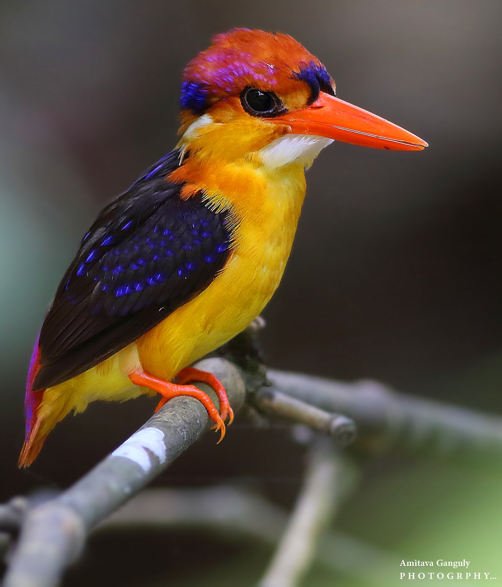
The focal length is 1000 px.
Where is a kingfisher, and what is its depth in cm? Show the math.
Position in the image: (194, 234)
Edges: (27, 465), (317, 60)
Apparent size = √((317 − 27)² + (465 − 60)²) = 498 px
Physical size ≈ 11.0 cm
Depth = focal length × physical size / apparent size = 1000 × 11.0 / 498 = 22.1 cm
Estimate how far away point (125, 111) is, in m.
0.263
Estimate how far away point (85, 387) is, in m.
0.231
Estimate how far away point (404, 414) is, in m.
0.281
